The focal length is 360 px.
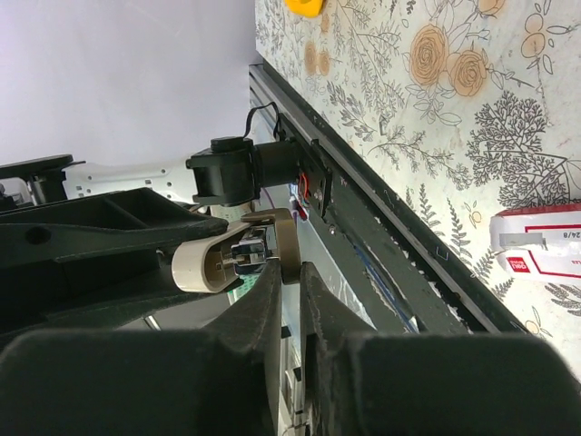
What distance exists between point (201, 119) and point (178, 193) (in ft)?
1.121

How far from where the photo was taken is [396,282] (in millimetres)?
343

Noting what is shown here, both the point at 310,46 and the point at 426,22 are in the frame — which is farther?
the point at 310,46

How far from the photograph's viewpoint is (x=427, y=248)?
297 millimetres

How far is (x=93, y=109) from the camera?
66.4 cm

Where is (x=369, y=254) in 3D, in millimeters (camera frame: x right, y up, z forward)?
(82, -35, 386)

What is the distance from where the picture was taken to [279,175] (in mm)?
500

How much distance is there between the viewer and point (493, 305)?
9.50 inches

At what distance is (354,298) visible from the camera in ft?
1.431

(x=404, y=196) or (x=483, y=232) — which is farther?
(x=404, y=196)

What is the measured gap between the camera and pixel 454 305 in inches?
10.78

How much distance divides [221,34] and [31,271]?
622 millimetres

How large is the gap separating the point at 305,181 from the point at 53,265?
0.361 m

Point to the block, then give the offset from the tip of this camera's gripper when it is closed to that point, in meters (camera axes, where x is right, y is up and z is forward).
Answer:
[195,263], offset (-0.039, 0.002, -0.006)

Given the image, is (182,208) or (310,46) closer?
(182,208)

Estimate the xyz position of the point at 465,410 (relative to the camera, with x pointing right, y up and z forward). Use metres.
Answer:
(0.014, -0.015, 0.029)

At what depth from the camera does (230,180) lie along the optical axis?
17.91 inches

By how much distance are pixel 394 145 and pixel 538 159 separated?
13.0cm
